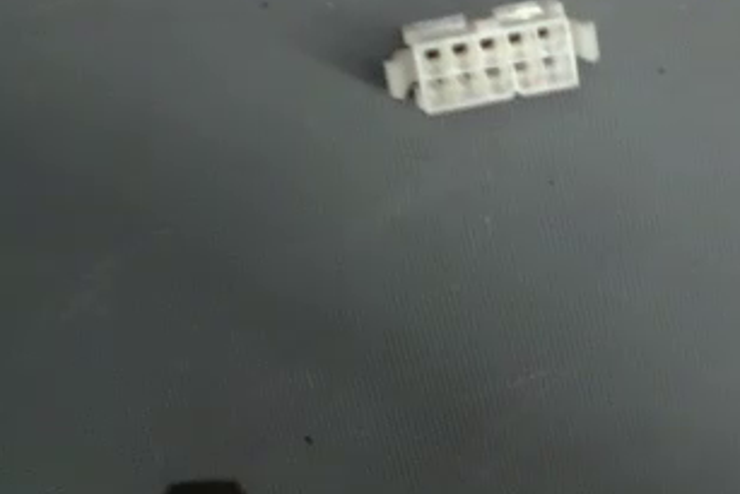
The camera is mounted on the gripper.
1. If this photo were mirrored left to right, would the white terminal end up on the left half?
Yes
2. If we cropped this photo down to only its left half, would the white terminal still be in it?
No
